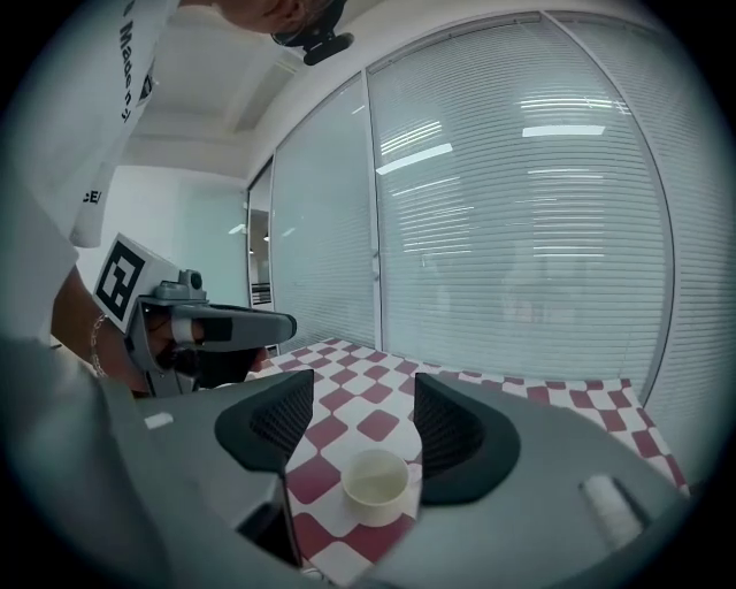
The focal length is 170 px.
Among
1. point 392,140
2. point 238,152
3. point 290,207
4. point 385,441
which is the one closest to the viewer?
point 385,441

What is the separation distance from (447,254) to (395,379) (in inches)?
17.33

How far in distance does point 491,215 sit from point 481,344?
41.1cm

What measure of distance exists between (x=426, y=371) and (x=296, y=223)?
1.142 metres

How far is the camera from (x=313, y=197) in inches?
37.76

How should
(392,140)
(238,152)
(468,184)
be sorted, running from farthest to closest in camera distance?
(238,152)
(392,140)
(468,184)

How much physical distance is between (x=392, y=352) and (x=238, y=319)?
0.656 meters

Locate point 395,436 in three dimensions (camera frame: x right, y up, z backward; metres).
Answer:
(0.057, -0.295, -0.289)

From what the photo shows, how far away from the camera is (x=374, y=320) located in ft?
2.401

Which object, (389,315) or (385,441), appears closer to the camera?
(385,441)

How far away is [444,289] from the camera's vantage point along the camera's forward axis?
0.569m

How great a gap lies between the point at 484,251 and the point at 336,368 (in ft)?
2.051

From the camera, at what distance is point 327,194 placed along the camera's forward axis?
878mm

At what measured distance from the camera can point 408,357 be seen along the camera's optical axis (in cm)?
64.0

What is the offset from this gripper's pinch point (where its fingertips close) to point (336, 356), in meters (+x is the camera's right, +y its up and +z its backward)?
(-0.115, -0.214, -0.570)

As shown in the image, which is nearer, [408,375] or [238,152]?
[408,375]

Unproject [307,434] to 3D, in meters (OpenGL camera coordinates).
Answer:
(-0.123, -0.300, -0.293)

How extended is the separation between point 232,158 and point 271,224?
1771mm

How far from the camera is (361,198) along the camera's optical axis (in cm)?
73.3

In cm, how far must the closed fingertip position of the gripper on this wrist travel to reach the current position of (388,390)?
41.7

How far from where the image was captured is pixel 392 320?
27.68 inches

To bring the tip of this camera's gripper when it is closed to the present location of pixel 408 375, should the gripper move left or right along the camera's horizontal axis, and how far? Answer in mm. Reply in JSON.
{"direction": "right", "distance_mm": 141}

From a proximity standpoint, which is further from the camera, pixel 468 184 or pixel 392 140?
pixel 392 140

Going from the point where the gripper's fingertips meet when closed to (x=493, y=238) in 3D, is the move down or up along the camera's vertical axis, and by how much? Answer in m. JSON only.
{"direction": "up", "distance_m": 0.211}

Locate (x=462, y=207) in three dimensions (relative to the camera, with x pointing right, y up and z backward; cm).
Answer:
(31.8, 27.3, -50.2)

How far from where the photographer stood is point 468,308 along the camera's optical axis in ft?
1.709

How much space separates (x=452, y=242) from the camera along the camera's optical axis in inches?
21.18
